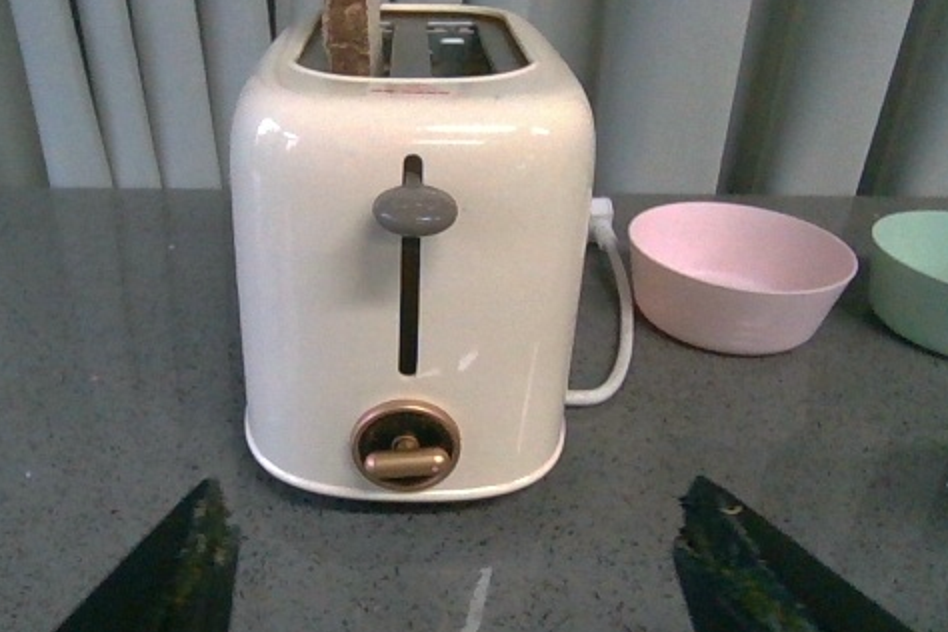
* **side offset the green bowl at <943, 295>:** 28.0 centimetres to the right.
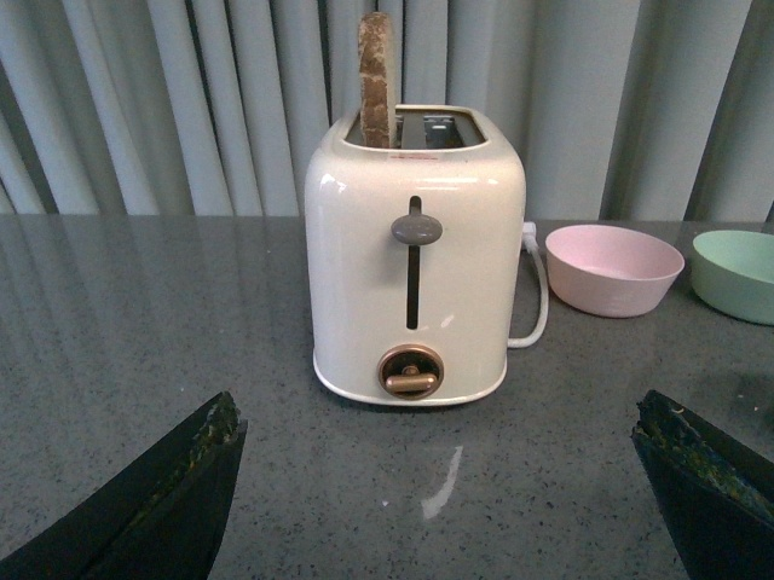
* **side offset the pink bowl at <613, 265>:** 22.0 centimetres to the right.
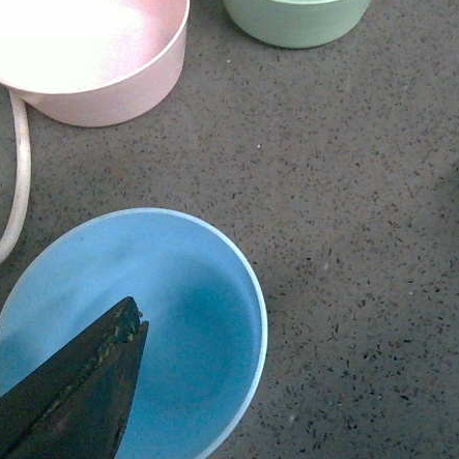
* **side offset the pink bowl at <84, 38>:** 12.6 centimetres to the left.
